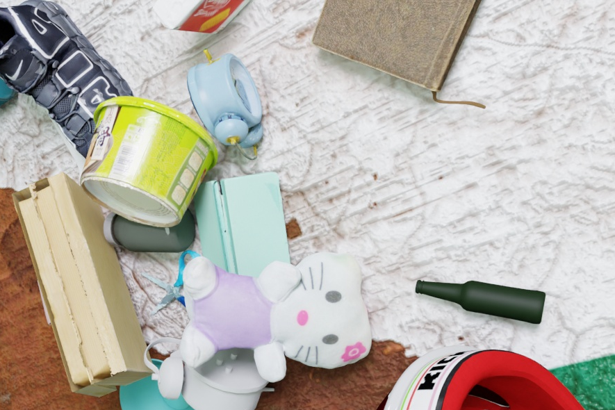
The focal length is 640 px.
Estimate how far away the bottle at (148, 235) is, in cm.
79.5
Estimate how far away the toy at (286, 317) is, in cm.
68.8
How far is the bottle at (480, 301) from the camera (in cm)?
64.6
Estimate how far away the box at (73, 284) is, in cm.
77.4
